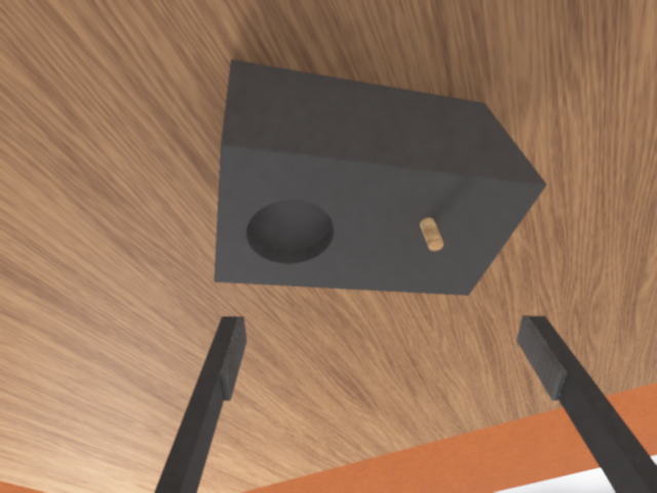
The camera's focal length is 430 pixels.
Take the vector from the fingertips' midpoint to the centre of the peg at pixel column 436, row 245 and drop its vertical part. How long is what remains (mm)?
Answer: 27 millimeters
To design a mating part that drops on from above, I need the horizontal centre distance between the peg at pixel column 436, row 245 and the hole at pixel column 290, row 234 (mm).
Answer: 54 millimeters
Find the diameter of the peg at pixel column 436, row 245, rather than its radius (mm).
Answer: 6 millimeters
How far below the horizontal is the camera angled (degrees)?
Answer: 44°
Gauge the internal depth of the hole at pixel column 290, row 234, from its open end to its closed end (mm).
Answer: 7 millimeters
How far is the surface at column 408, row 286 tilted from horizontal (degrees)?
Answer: 0°
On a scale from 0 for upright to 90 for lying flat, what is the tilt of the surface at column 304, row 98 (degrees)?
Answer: 0°
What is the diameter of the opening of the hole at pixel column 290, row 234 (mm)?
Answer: 34 millimeters
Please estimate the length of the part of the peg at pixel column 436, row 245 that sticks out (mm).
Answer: 12 millimeters
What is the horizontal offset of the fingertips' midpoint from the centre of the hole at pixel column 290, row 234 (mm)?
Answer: 31 millimeters
